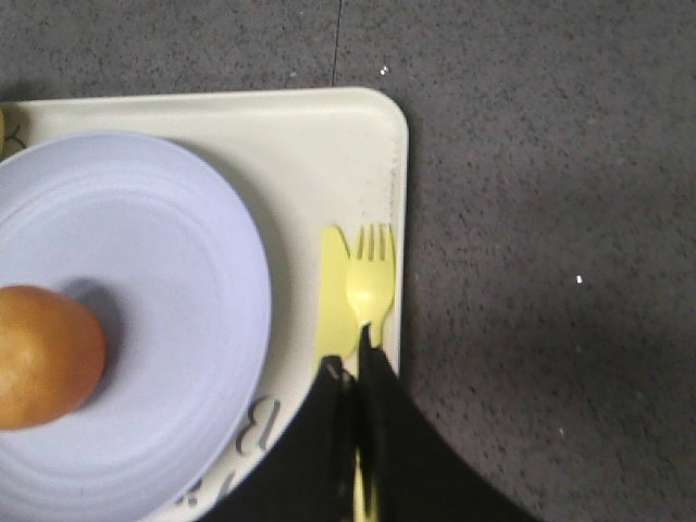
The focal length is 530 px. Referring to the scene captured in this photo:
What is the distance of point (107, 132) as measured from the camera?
0.320 metres

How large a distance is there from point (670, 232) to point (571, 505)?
0.140 metres

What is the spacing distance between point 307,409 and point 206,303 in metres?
0.222

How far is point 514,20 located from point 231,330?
24.4 centimetres

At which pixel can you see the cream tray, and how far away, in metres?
(327,143), 0.313 metres

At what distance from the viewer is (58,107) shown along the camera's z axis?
349 millimetres

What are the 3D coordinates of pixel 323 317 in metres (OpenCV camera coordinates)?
(-0.011, 0.036, 0.283)

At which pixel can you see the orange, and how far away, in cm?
(44, 360), 24.9 cm

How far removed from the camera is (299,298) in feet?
0.954

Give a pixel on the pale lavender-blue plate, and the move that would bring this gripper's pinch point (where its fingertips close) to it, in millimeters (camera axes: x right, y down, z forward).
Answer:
(143,240), offset (-122, -36, 201)

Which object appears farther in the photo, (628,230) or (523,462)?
(628,230)

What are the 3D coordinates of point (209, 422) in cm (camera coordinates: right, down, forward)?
(-7.0, 9.0, 27.9)

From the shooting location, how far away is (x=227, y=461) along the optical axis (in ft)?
0.904

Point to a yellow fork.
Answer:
[370,277]

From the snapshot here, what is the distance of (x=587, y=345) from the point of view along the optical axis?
261mm

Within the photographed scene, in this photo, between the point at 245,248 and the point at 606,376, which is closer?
the point at 606,376

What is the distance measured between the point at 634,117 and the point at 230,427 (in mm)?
263

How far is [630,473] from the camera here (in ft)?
0.798

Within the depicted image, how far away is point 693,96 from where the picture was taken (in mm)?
288

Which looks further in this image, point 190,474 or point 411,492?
point 190,474

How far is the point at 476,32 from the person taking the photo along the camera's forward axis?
32.2 centimetres
